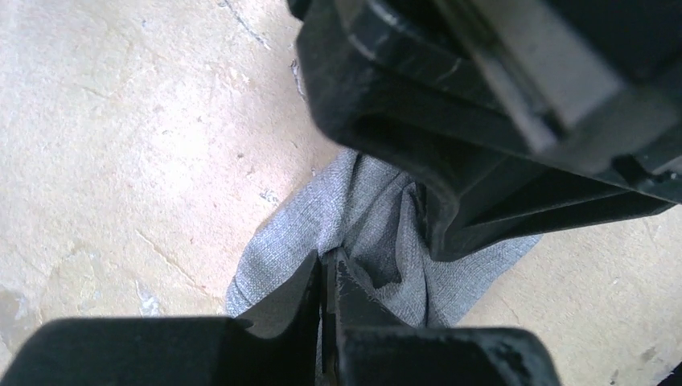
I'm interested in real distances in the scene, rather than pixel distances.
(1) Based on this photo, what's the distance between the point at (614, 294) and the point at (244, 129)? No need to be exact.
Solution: Approximately 192 mm.
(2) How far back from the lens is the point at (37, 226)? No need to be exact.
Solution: Roughly 158 mm from the viewpoint.
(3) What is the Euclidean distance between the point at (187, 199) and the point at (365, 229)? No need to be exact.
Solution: It's about 80 mm.
